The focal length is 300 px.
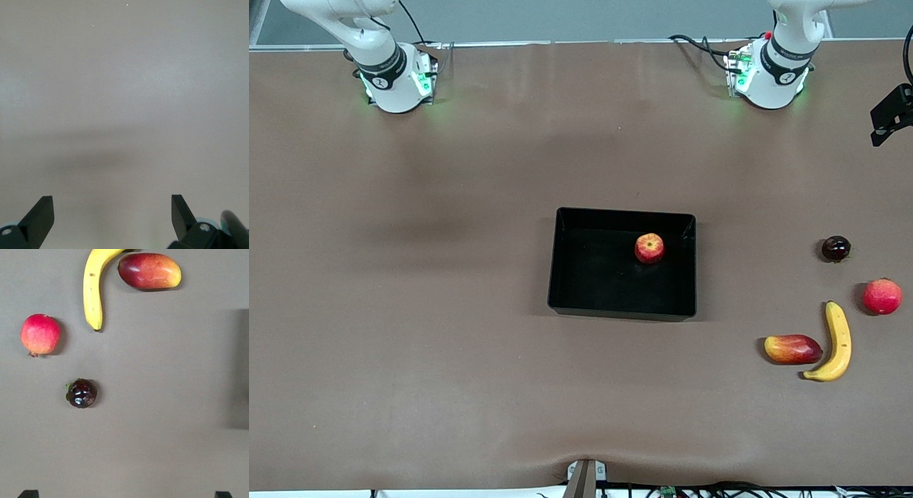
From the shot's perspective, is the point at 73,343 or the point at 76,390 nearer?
the point at 76,390

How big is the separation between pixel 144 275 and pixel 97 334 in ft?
0.51

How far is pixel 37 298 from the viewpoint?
645 millimetres

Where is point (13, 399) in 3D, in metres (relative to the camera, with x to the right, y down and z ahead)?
(-0.246, 0.058, 0.671)

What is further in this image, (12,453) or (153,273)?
(12,453)

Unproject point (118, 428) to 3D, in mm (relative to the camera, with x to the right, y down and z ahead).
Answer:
(-12, 121, 649)

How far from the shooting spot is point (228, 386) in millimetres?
614

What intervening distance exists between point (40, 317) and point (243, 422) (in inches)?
18.48

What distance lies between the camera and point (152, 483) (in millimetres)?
651

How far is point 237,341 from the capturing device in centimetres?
60.5

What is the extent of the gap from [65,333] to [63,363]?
6.5cm

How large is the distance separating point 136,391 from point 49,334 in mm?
211

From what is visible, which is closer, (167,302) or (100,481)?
(167,302)

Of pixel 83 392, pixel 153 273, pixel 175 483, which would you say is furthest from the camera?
pixel 175 483

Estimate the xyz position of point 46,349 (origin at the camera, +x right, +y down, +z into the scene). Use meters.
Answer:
(-0.153, -0.046, 0.599)

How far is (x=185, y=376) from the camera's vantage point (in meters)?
0.62

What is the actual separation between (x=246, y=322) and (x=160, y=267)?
20.8 cm

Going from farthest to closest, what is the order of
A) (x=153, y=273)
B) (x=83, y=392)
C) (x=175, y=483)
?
(x=175, y=483) > (x=83, y=392) > (x=153, y=273)

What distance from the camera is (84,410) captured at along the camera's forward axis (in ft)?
2.15

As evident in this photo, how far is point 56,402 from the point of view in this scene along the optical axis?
2.166 feet

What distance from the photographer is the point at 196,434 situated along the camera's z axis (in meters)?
0.63

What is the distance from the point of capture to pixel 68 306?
2.098 ft

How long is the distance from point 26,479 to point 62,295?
42.2 centimetres
